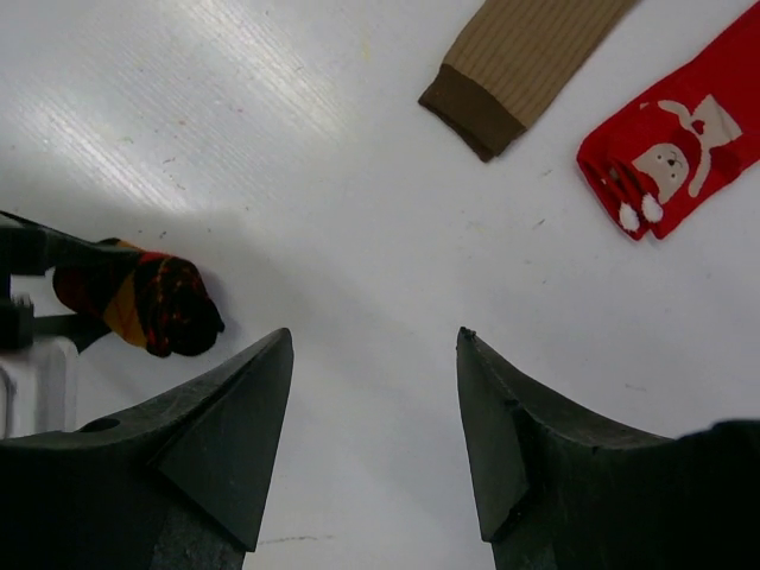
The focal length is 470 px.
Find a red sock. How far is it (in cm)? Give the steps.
Pixel: (684, 139)
Edges: (662, 80), (737, 176)
Size in the image = sqrt((737 - 662)^2 + (176 - 80)^2) = 122 px
Physical size ≈ 8.7 cm
Distance = focal length * physical size / size in the image = 470 * 8.7 / 122 = 33.5 cm
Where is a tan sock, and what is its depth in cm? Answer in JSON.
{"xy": [511, 62], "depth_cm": 31.4}
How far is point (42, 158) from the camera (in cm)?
32.2
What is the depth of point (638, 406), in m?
0.36
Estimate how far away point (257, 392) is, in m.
0.11
